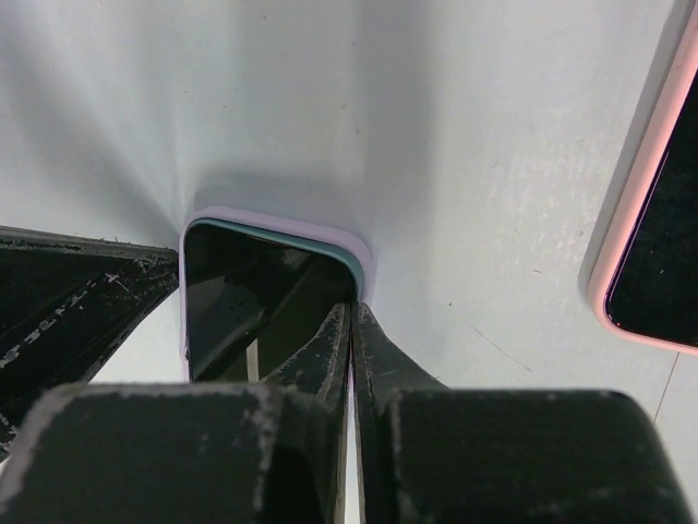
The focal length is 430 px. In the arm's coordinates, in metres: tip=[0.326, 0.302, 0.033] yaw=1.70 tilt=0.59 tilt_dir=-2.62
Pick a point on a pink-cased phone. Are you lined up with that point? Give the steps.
Pink-cased phone: at (680, 76)
Going straight down, the gripper lands at: (360, 290)
Error right in the image ≈ 0.091 m
Error up in the image ≈ 0.073 m
Image right, in the arm's axes = (cos(yaw), sin(yaw)) = (cos(1.70), sin(1.70)) = (-0.129, 0.992)
Image up, in the arm's axes = (-sin(yaw), cos(yaw)) = (-0.992, -0.129)
Move = error right × image right + error up × image up = 0.091 × (-0.129, 0.992) + 0.073 × (-0.992, -0.129) = (-0.084, 0.081) m
Goal = tip + move = (0.326, 0.302) + (-0.084, 0.081) = (0.242, 0.383) m
Distance to move = √((-0.084)² + 0.081²) = 0.117 m
Lined up (within 0.02 m)? 0.117 ≥ 0.02, so no
